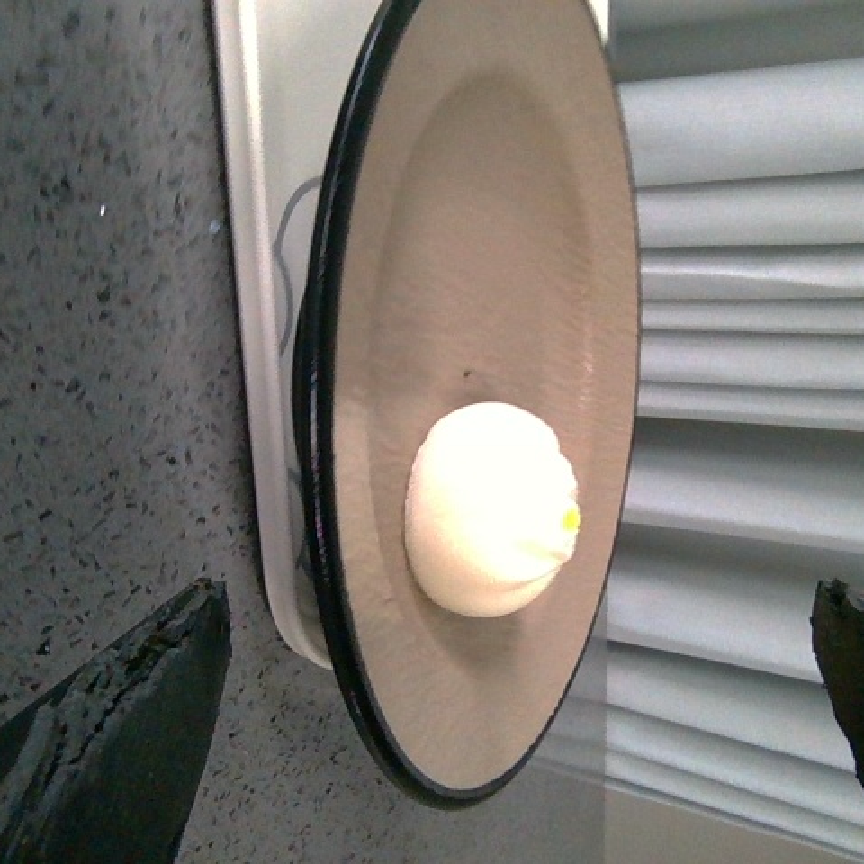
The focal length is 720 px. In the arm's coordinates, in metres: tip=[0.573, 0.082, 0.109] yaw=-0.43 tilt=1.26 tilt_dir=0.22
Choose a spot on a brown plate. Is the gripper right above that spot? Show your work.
Brown plate: pixel (474, 270)
Where the gripper would land: (324, 589)
Error right in the picture: about 0.103 m
Error up in the picture: about 0.085 m
Picture right, in the arm's axes = (cos(yaw), sin(yaw)) = (cos(-0.43), sin(-0.43)) = (0.909, -0.417)
Picture up, in the arm's axes = (-sin(yaw), cos(yaw)) = (0.417, 0.909)
Move = error right * picture right + error up * picture up = 0.103 * (0.909, -0.417) + 0.085 * (0.417, 0.909) = (0.129, 0.034) m
Target = tip + move = (0.573, 0.082) + (0.129, 0.034) = (0.702, 0.116) m
Length of the move = sqrt(0.129^2 + 0.034^2) = 0.133 m
Lined up (within 0.02 m)? 0.133 >= 0.02, so no
